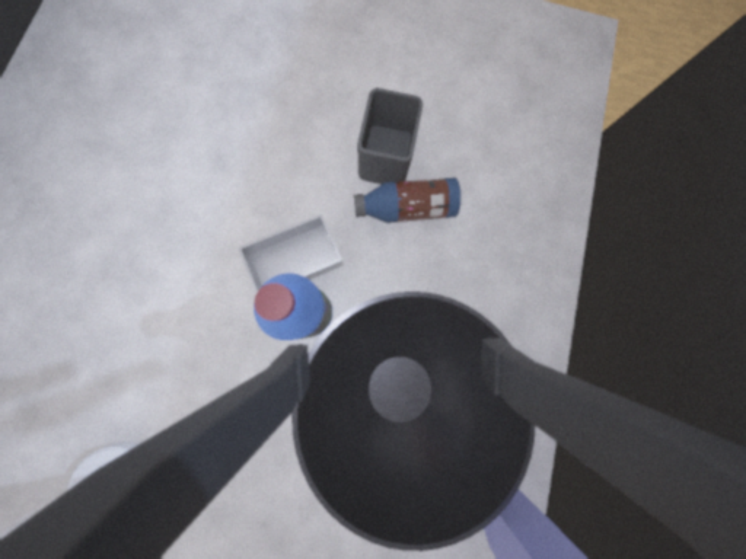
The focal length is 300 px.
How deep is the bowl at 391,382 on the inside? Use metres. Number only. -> 0.110
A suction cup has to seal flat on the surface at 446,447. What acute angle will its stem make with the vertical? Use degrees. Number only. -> 46
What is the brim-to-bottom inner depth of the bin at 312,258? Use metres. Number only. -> 0.030
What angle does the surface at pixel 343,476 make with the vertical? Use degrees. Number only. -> 22
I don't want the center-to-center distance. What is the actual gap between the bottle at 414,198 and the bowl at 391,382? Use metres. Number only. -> 0.116
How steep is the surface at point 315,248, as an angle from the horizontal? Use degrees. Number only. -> 0
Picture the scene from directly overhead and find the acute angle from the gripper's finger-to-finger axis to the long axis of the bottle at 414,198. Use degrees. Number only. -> 4
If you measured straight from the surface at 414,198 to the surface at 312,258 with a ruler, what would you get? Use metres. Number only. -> 0.155
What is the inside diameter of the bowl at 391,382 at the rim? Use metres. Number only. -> 0.215
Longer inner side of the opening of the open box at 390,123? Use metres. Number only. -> 0.082
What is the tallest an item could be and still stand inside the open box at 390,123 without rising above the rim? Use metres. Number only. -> 0.065
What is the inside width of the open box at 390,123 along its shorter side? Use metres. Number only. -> 0.060
